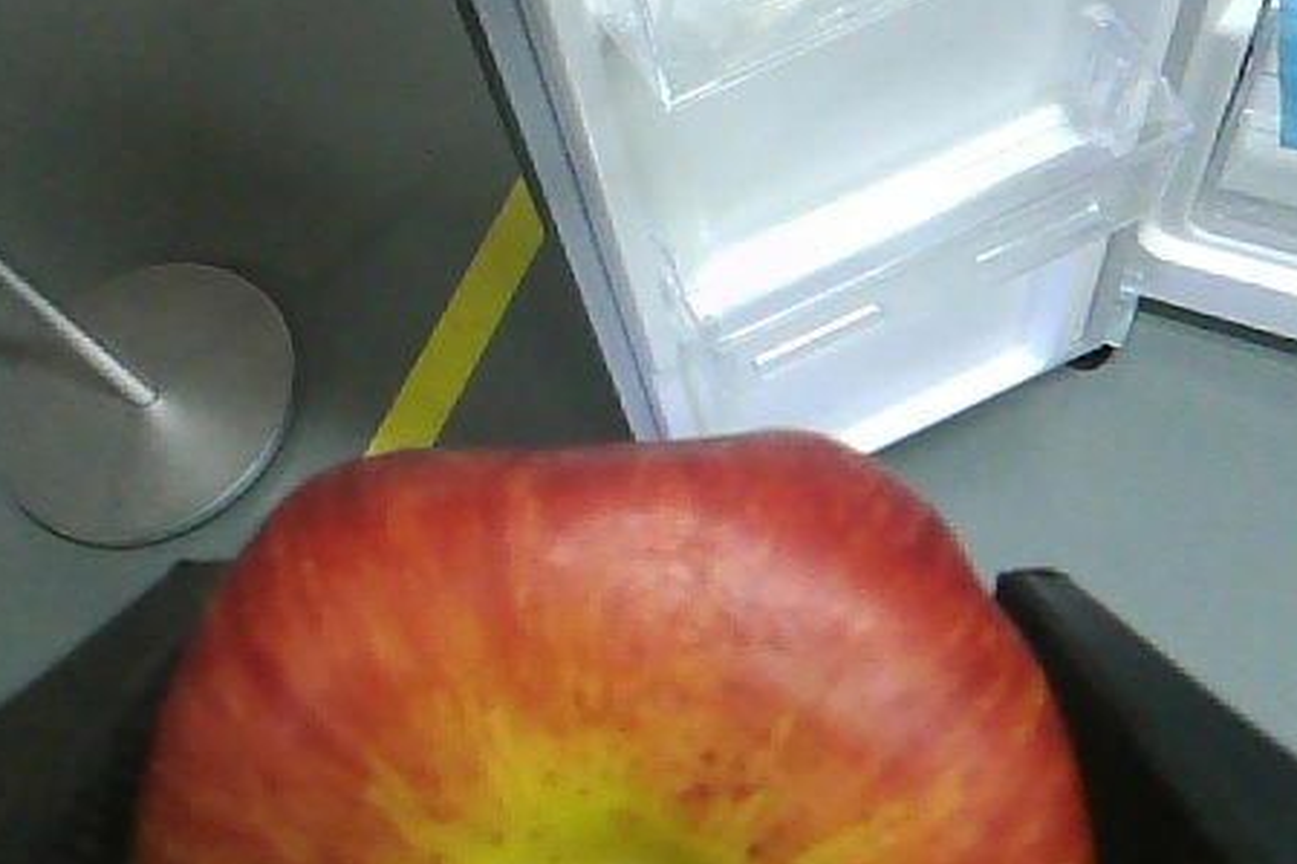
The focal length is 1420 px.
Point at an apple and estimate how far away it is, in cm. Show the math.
Position in the image: (608, 738)
Edge pixels: (157, 744), (1067, 744)
Apparent span = 1067 − 157 = 910 px
Actual span ≈ 5.9 cm
Depth = focal length × actual span ÷ apparent span = 1420 × 5.9 ÷ 910 = 9.2 cm
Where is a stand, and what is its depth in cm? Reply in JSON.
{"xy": [148, 403], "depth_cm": 129.8}
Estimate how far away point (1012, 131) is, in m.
0.813
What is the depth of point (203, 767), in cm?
8.8
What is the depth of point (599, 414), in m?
1.253
